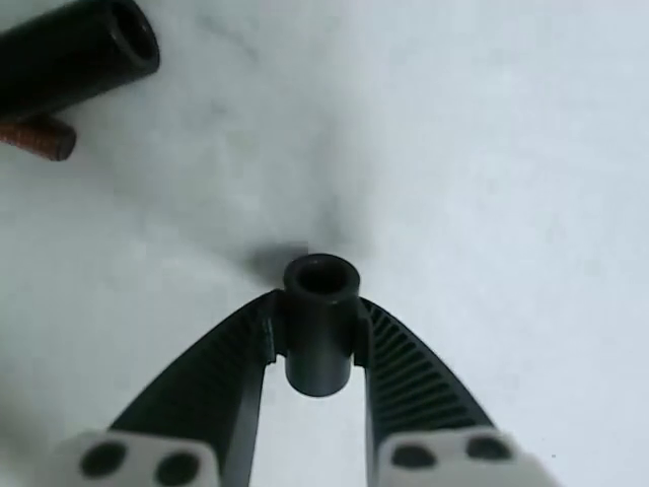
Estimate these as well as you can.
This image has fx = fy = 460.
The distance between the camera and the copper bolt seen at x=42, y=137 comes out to 10.6 cm.
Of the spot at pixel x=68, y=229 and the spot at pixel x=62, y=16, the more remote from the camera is the spot at pixel x=68, y=229.
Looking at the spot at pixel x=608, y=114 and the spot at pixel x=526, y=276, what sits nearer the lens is the spot at pixel x=608, y=114.
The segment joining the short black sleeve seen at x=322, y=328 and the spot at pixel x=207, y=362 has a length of 2.8 cm.
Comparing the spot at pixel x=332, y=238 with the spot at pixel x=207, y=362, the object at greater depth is the spot at pixel x=332, y=238.
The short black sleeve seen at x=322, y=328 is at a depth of 11.0 cm.
